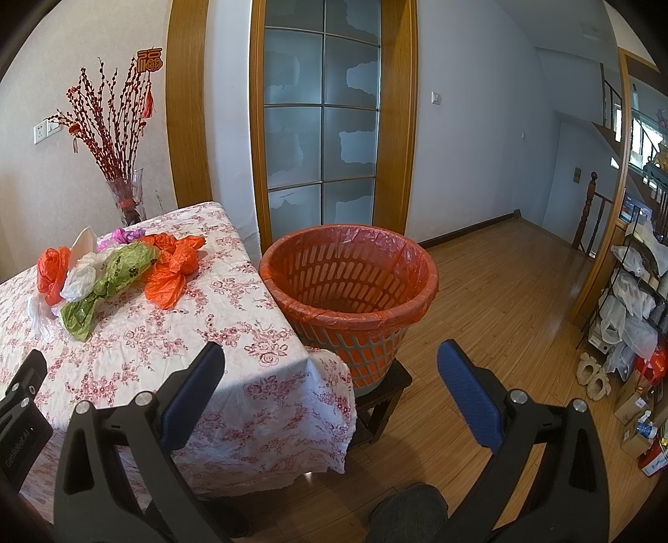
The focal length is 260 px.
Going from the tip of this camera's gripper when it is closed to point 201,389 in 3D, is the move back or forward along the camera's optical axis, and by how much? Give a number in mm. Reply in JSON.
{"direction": "back", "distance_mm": 47}

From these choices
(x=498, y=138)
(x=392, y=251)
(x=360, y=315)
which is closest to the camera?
(x=360, y=315)

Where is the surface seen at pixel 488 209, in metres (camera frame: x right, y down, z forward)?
(1.765, -0.715, 2.450)

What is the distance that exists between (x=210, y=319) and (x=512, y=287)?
6.614ft

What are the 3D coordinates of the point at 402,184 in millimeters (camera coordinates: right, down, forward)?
(466, -586, 1589)

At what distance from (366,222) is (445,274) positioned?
2.377 feet

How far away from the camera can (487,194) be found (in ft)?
7.51

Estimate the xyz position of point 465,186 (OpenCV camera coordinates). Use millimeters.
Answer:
(1202, -785, 1998)

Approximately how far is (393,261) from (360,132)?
141.1cm

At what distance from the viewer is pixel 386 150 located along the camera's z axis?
160.0cm

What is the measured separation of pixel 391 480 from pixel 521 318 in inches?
51.30

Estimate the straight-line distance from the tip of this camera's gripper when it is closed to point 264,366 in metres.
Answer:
0.12

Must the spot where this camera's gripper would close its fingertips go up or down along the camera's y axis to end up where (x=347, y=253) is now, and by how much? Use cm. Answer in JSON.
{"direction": "up", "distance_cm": 7.8}

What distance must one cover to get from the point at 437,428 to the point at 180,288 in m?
0.98

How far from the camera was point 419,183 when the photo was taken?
167.9 centimetres

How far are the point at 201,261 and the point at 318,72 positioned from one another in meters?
1.43

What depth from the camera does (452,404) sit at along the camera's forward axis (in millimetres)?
891

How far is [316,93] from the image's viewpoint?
126.0cm

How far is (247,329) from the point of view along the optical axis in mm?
261

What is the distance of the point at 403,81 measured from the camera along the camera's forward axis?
123.4 cm

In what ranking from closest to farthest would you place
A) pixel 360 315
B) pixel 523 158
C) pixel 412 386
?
pixel 360 315, pixel 412 386, pixel 523 158

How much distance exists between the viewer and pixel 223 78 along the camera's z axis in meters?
0.76

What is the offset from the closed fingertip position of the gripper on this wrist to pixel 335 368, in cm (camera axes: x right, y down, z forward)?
(0.2, 6.7, 13.6)

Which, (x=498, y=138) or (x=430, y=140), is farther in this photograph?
(x=498, y=138)

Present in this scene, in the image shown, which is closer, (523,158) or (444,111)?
(444,111)

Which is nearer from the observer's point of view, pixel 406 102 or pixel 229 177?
pixel 229 177

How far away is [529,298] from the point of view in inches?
58.80
